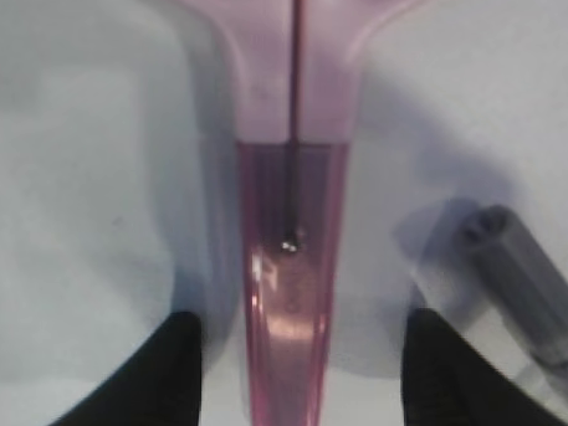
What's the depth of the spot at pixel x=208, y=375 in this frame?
Approximately 0.125 m
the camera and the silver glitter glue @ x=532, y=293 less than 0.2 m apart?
Yes
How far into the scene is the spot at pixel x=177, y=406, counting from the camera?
Approximately 0.101 m
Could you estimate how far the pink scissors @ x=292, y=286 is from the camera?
Approximately 0.110 m
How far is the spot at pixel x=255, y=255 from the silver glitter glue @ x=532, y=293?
Approximately 0.049 m
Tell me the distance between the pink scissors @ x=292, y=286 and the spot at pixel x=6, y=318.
Approximately 0.055 m
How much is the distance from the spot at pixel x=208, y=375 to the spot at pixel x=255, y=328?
Approximately 0.019 m
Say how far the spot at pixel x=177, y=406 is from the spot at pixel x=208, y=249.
Approximately 0.028 m
